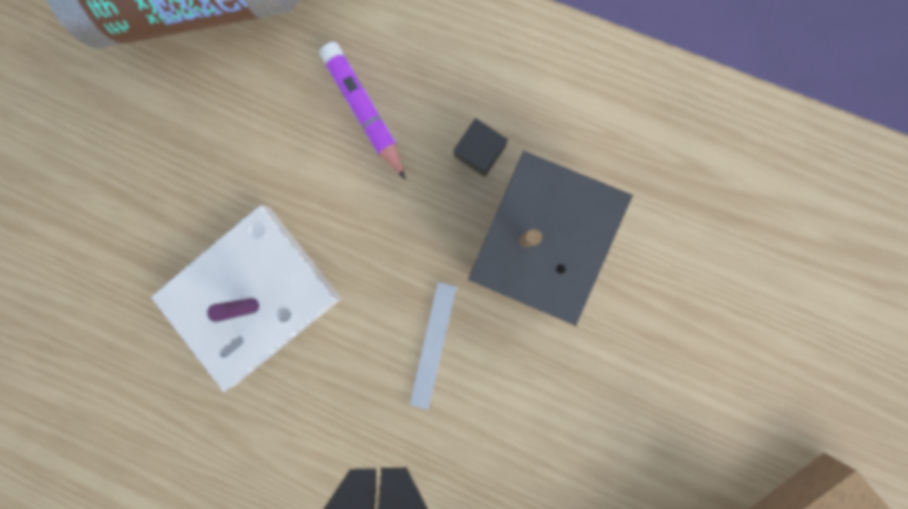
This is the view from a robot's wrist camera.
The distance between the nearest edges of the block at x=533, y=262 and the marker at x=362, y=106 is 0.054 m.
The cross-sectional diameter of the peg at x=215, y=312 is 0.009 m.
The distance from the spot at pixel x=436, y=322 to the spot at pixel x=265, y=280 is 0.098 m.
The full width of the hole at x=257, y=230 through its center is 0.009 m.
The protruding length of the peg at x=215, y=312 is 0.045 m.
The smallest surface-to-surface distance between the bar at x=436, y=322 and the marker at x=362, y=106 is 0.060 m.
